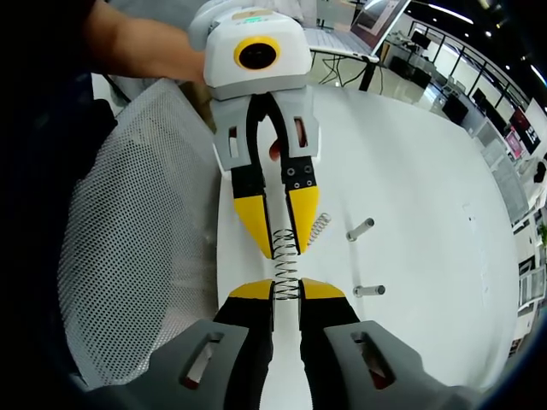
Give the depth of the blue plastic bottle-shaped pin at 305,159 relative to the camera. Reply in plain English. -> I can't see the blue plastic bottle-shaped pin here.
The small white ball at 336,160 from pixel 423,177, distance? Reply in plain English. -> I can't tell, because I don't see any small white ball.
